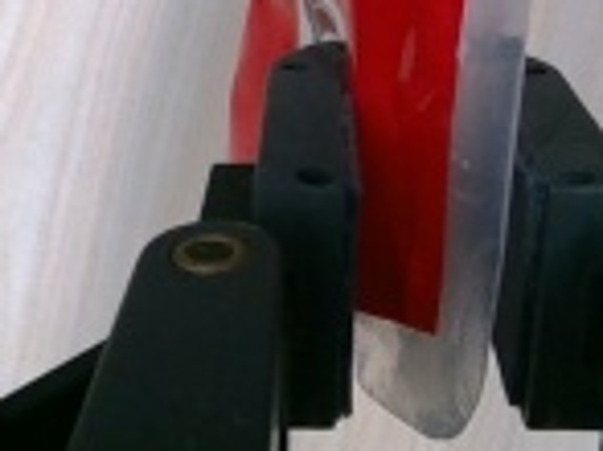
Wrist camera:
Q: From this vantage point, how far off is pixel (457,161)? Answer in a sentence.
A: Pixel (457,161) is at a depth of 3.6 in.
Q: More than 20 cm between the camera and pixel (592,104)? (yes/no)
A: yes
